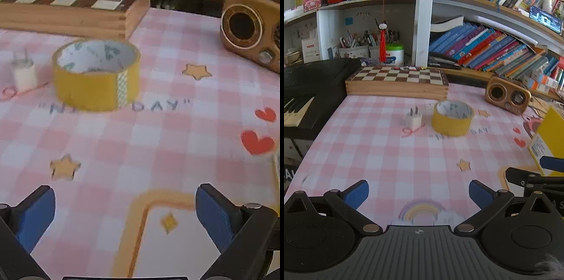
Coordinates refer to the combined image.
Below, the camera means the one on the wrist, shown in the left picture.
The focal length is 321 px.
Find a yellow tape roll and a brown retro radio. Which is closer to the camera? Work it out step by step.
Yellow tape roll: pixel (96, 75), depth ≈ 29.0 cm
Brown retro radio: pixel (271, 42), depth ≈ 35.6 cm
Comparison: 29.0 < 35.6
Closer: yellow tape roll
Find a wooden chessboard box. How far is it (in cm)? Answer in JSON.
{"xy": [57, 2], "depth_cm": 42.1}
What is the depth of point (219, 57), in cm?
40.0
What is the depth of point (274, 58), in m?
0.363
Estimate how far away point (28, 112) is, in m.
0.312
